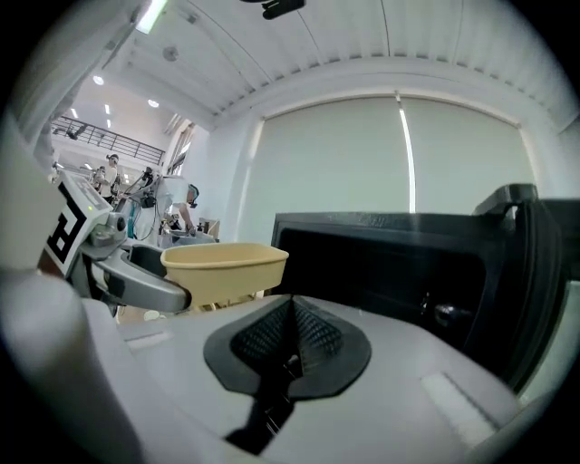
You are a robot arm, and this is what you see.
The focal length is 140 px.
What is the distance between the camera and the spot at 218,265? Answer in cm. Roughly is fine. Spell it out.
Thirteen centimetres.
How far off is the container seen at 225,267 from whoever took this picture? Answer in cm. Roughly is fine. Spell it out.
Thirteen centimetres.
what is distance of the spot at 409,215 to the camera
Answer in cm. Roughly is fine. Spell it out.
Twelve centimetres.
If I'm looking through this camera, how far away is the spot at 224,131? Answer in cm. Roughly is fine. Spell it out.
One hundred seventy-eight centimetres.
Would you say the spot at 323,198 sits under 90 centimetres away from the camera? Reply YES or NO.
NO.
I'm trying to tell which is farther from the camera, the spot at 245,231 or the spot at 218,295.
The spot at 245,231.
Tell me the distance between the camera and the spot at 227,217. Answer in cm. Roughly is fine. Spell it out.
One hundred fifty-three centimetres.
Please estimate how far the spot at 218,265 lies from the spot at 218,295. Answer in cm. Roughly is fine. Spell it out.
Four centimetres.
